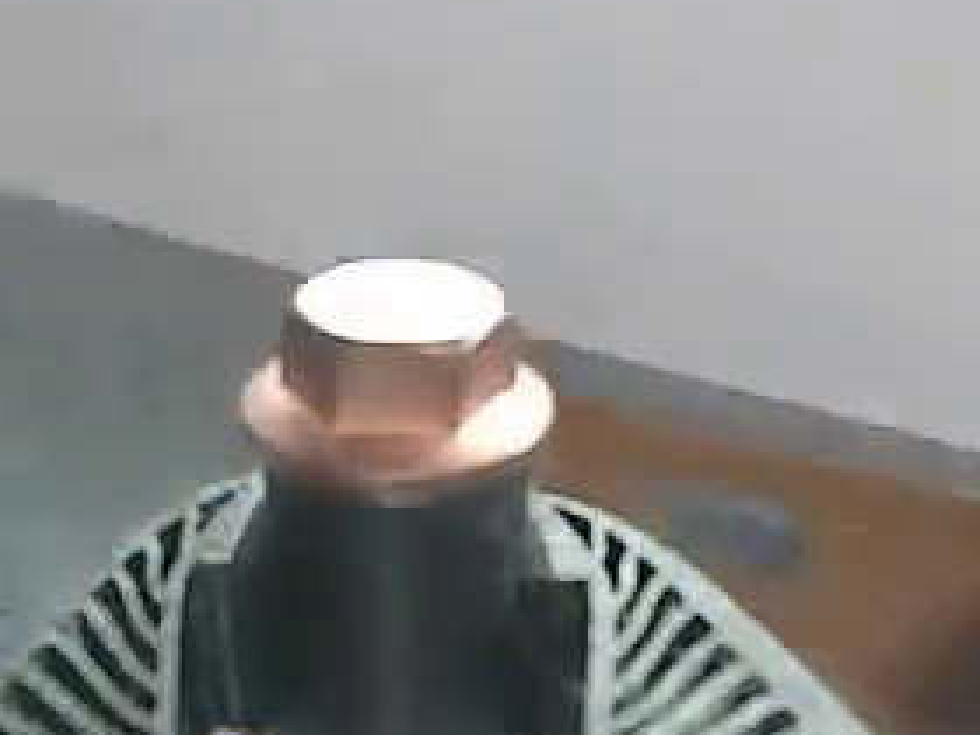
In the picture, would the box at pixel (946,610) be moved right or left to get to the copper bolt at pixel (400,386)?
left
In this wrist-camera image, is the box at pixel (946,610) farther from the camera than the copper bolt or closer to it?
farther
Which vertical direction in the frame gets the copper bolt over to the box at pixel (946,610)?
down
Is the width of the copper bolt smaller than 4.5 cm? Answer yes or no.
yes
